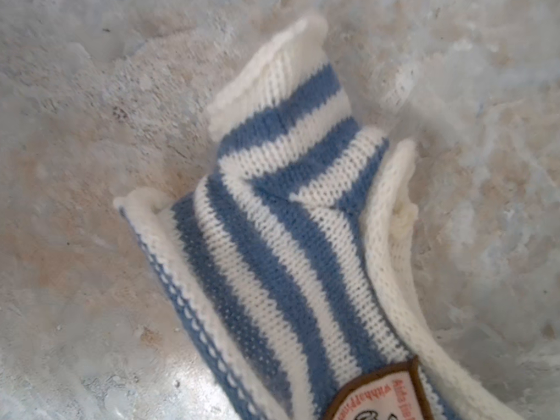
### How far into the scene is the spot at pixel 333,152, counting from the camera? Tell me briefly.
Roughly 127 mm from the viewpoint.

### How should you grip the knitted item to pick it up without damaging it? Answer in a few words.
Pinch a fold gently, without snagging the yarn.

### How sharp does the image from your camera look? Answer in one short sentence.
The image is somewhat soft and blurry, though the main shapes are still clear.

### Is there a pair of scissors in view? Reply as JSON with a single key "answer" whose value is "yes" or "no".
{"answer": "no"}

